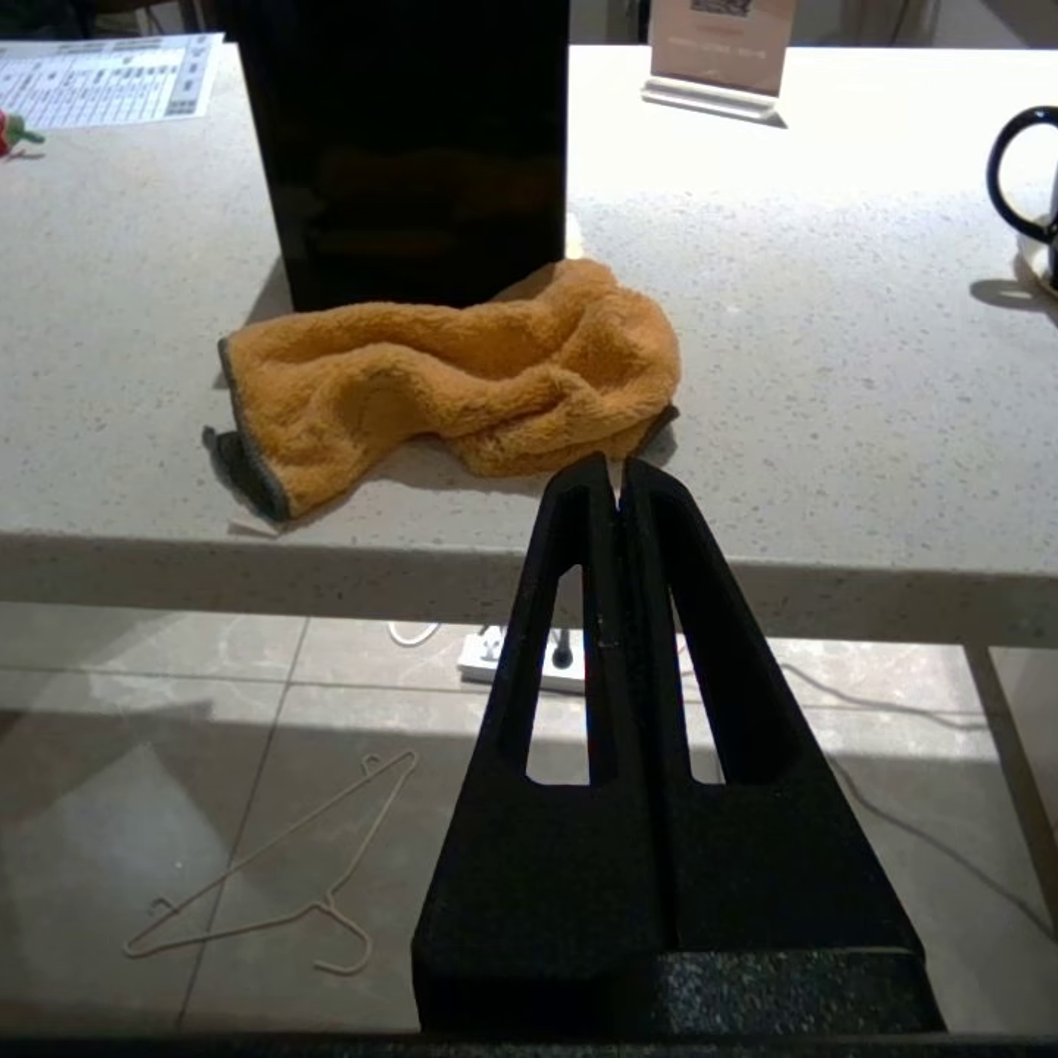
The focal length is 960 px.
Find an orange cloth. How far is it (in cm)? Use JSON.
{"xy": [450, 375], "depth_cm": 36.0}
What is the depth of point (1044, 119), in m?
0.43
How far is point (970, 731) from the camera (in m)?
1.43
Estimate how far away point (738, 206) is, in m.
0.56
